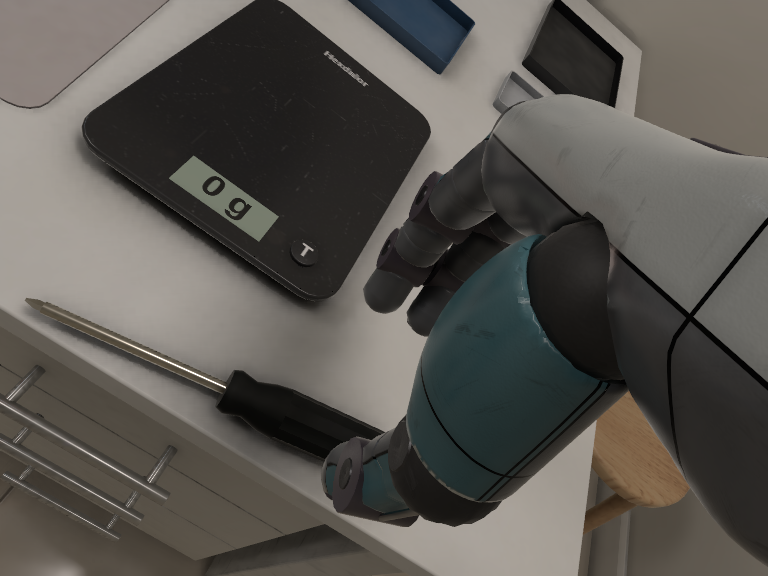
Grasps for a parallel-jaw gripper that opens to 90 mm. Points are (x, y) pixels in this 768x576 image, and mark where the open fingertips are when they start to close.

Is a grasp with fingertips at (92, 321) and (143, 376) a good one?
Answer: No

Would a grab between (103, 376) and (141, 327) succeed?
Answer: Yes

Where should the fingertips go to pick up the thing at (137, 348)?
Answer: [[113, 379], [143, 330]]

